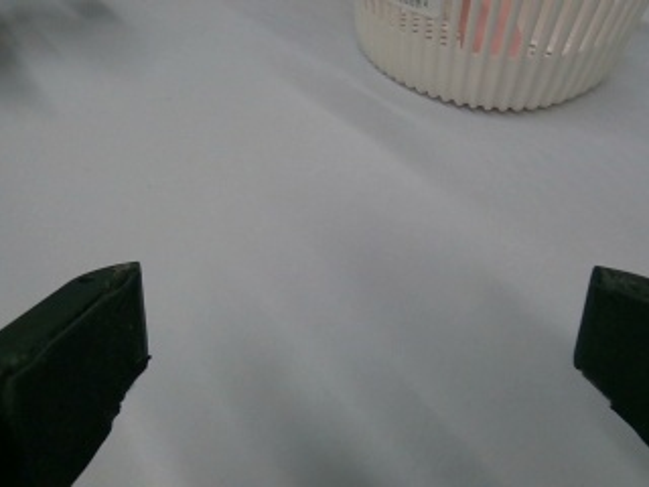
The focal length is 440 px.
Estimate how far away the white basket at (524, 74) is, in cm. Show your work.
True span: about 12.5 cm
Edge pixels: (368, 55), (619, 55)
Span in pixels = 619 - 368 = 251 px
Depth = focal length * true span / span in pixels = 440 * 12.5 / 251 = 21.9 cm
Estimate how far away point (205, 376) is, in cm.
14.8
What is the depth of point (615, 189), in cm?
18.5
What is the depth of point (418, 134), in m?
0.218
